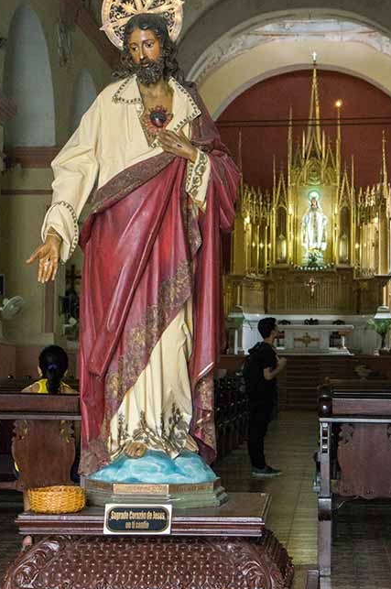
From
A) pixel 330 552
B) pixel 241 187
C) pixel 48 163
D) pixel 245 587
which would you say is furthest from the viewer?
pixel 241 187

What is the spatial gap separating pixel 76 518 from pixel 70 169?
147cm

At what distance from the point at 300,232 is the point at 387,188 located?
2.26 metres

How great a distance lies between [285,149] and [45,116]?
1310 cm

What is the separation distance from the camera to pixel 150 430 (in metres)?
4.45

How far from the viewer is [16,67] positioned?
1593 cm

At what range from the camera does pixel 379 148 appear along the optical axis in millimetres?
27867

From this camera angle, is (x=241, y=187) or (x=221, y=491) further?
(x=241, y=187)

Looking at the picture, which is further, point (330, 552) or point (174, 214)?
point (330, 552)

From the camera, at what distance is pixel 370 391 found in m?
8.62

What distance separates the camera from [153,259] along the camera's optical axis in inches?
180

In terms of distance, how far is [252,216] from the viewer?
2625 centimetres

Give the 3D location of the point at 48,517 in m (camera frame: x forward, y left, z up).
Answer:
(4.17, 0.55, -0.83)

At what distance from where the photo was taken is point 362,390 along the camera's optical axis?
29.9 ft

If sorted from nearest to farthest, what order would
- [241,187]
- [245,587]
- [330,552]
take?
[245,587]
[330,552]
[241,187]

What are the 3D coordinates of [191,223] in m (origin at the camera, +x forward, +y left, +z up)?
(4.69, 0.02, 0.30)

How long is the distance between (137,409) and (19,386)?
5119 mm

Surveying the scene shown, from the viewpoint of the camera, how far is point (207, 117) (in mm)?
4867

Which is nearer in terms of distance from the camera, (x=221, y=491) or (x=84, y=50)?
(x=221, y=491)

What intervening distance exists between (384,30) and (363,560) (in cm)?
1852

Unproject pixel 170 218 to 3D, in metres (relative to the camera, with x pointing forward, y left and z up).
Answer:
(4.62, 0.10, 0.32)

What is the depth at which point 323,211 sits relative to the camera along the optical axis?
2621 centimetres

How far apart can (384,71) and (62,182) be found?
24099mm
